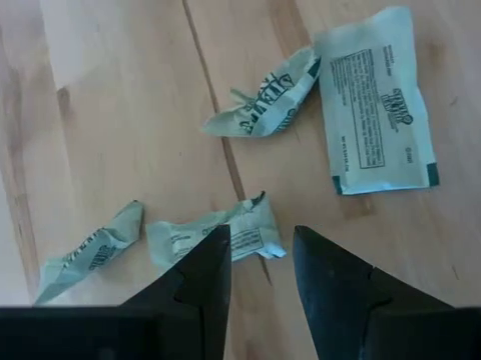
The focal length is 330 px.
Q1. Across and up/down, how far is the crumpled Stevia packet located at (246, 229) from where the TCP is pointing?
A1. Left: 0.6 centimeters, then up: 0.1 centimeters.

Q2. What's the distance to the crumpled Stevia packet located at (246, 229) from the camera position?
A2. 11.5 centimeters.

